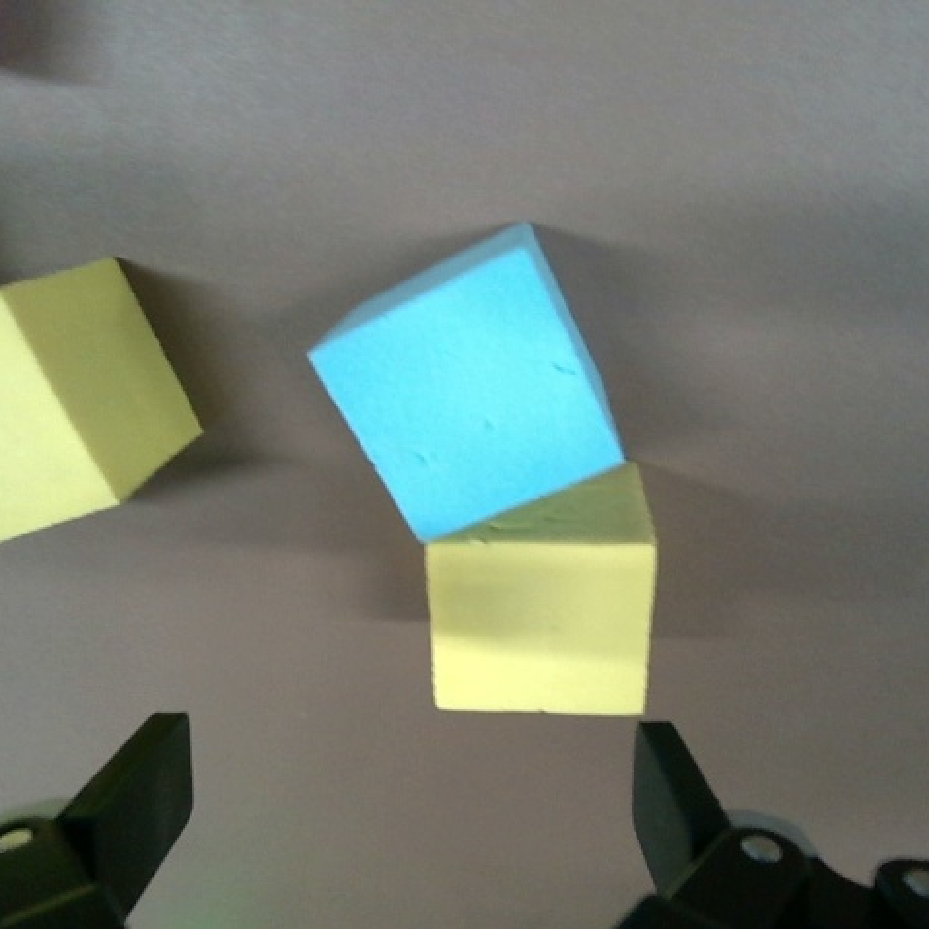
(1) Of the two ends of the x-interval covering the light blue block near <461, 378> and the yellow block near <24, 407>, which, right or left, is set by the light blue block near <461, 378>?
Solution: right
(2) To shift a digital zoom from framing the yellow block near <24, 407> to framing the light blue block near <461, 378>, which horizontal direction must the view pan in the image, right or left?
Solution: right
